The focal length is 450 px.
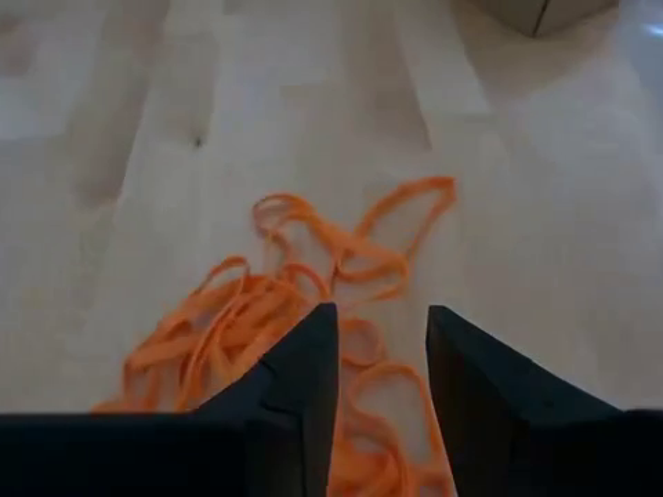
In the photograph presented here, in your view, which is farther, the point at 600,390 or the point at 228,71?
the point at 228,71

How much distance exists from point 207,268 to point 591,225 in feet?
0.626

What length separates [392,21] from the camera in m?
0.336

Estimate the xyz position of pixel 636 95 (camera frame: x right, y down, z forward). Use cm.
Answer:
(19.5, -9.8, 28.3)

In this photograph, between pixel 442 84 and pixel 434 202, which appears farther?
pixel 442 84

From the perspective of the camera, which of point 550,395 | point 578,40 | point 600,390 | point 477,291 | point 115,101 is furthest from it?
point 578,40

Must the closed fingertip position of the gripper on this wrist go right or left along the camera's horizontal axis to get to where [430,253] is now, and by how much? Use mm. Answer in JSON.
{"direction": "right", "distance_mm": 36}

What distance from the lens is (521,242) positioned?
0.718 feet

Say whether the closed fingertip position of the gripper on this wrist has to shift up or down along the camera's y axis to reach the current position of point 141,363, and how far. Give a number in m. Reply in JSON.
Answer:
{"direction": "down", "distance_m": 0.027}

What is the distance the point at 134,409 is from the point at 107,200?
4.57 inches

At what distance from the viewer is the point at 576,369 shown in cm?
18.2

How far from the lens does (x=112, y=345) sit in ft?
0.623

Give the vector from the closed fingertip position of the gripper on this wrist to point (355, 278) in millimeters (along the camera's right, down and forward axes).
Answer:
(-1, -5, 97)

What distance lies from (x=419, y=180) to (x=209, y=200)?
0.112 meters

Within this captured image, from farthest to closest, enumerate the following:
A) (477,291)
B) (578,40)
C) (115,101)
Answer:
(578,40)
(115,101)
(477,291)

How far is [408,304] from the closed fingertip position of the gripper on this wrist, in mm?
94

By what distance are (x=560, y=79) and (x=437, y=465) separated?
0.258 metres

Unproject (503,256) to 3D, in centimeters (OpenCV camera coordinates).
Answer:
(8.2, 0.4, 21.4)

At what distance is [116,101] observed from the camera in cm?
28.4

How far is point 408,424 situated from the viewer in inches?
6.69

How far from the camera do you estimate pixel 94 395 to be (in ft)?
0.583

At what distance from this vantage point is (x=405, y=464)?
15.7 centimetres

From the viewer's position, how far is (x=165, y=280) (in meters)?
0.208

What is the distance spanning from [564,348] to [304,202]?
137 mm

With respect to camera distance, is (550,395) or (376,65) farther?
(376,65)

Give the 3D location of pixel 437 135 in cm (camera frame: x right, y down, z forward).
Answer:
(6.2, -6.6, 26.2)
